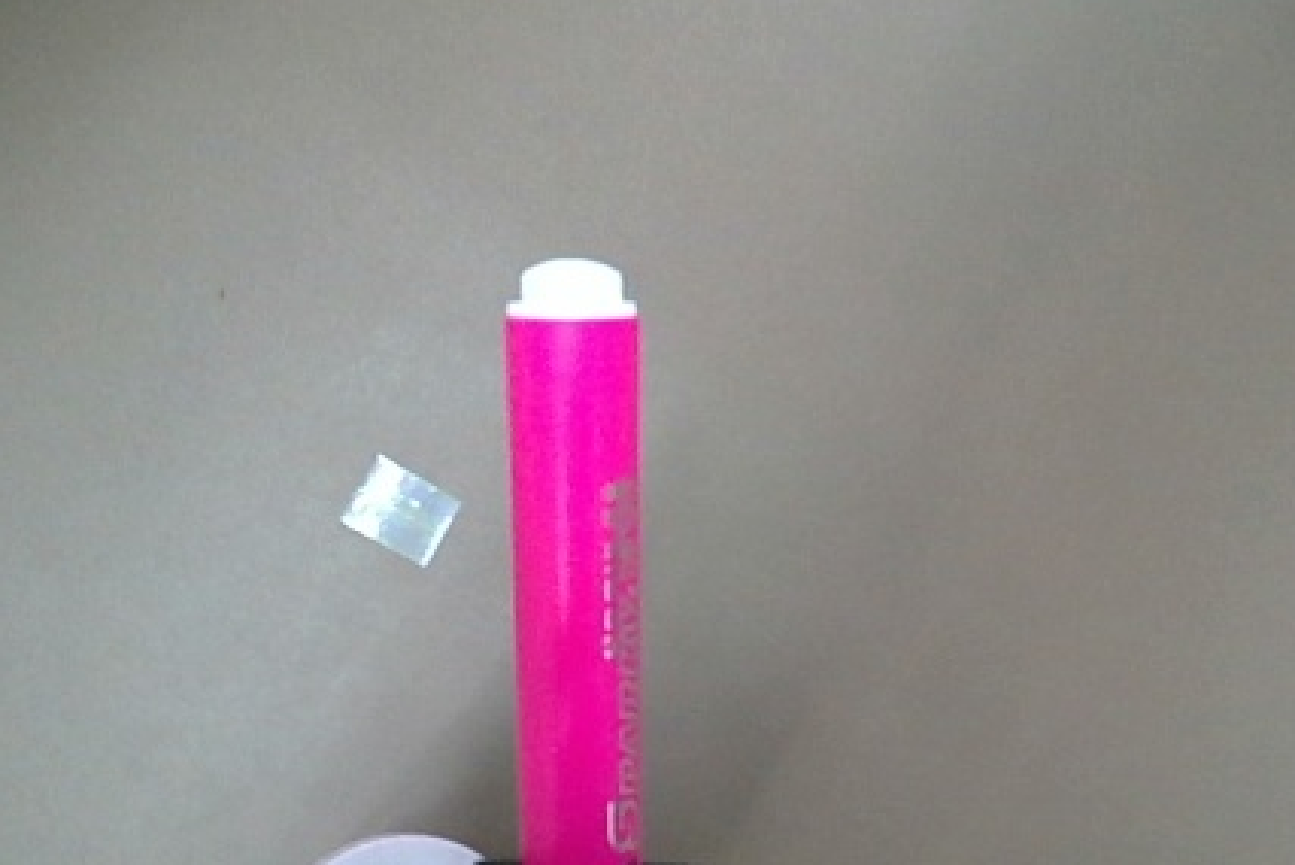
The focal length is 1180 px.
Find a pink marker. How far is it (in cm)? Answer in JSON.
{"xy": [571, 323], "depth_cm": 13.6}
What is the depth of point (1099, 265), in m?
0.402
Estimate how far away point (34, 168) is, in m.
0.344
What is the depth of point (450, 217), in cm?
36.3
